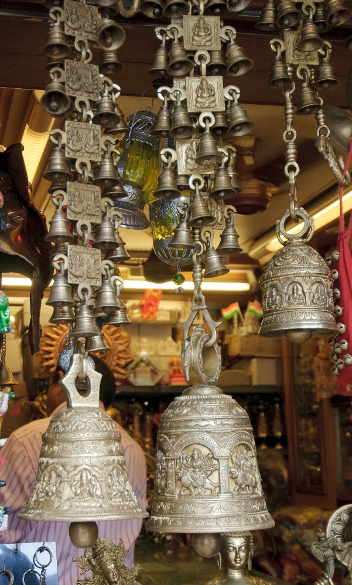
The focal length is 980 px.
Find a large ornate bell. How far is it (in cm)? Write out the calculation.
Position in the image: (207, 455)
Opposite edges: (198, 325), (212, 530)
Apparent size = √((212 − 198)² + (530 − 325)²) = 205 px
Physical size ≈ 23.6 cm
Distance from the camera = focal length × physical size ÷ apparent size = 980 × 23.6 ÷ 205 = 112.8 cm
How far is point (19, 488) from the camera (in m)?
1.70
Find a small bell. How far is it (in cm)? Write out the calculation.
Position in the image: (207, 142)
Opposite edges: (206, 112), (208, 162)
Apparent size = √((208 − 206)² + (162 − 112)²) = 50 px
Physical size ≈ 6.0 cm
Distance from the camera = focal length × physical size ÷ apparent size = 980 × 6.0 ÷ 50 = 117.6 cm
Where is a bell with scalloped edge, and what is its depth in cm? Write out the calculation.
Position in the image: (297, 288)
Opposite edges: (296, 211), (298, 342)
Apparent size = √((298 − 296)² + (342 − 211)²) = 131 px
Physical size ≈ 16.4 cm
Distance from the camera = focal length × physical size ÷ apparent size = 980 × 16.4 ÷ 131 = 122.7 cm
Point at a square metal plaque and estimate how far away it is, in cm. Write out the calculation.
Position in the image: (84, 265)
Opposite edges: (77, 245), (91, 286)
Apparent size = √((91 − 77)² + (286 − 245)²) = 43 px
Physical size ≈ 4.9 cm
Distance from the camera = focal length × physical size ÷ apparent size = 980 × 4.9 ÷ 43 = 111.7 cm
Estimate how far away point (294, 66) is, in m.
1.32
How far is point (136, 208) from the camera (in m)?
1.40
